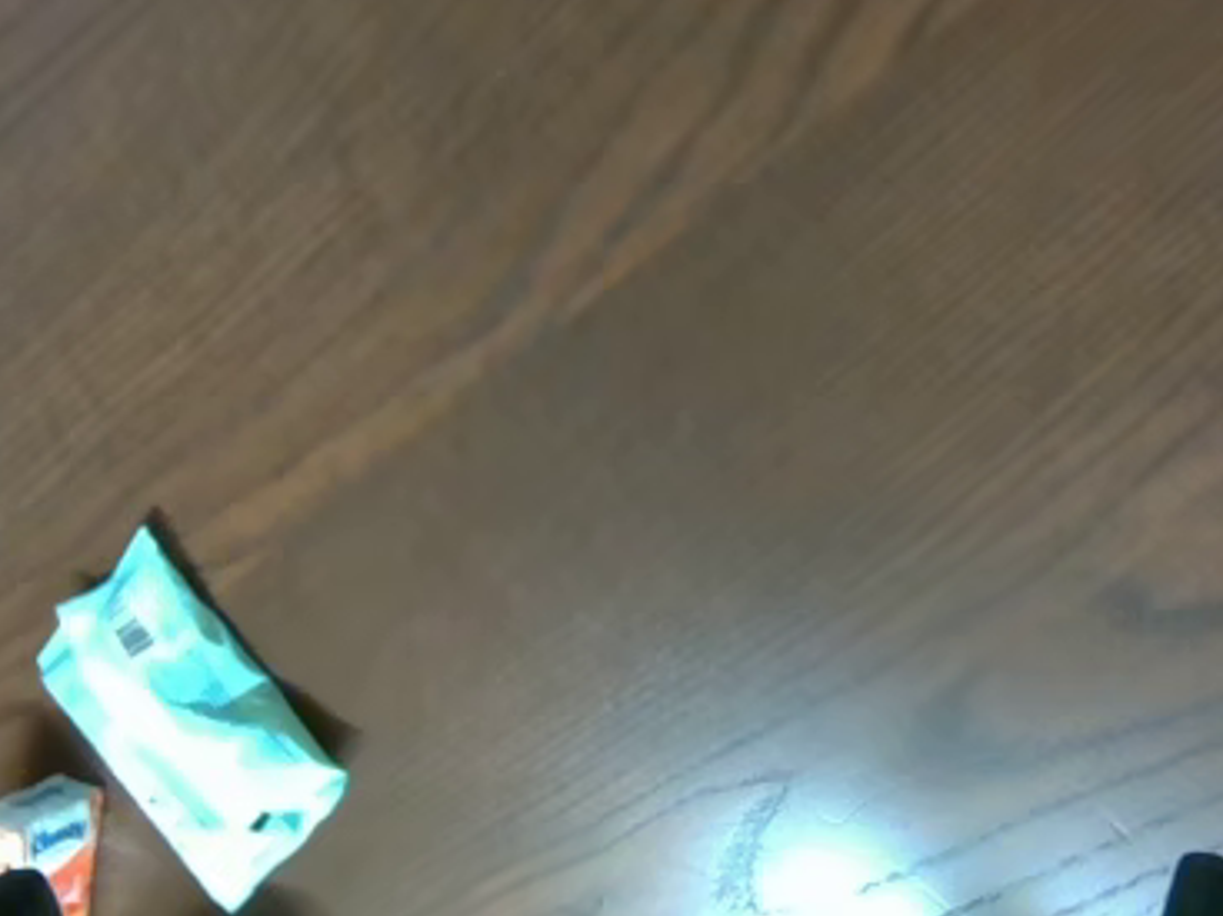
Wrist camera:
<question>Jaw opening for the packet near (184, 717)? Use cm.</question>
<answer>7.0 cm</answer>
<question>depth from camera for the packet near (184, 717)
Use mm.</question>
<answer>409 mm</answer>
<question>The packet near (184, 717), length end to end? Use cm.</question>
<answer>13.0 cm</answer>
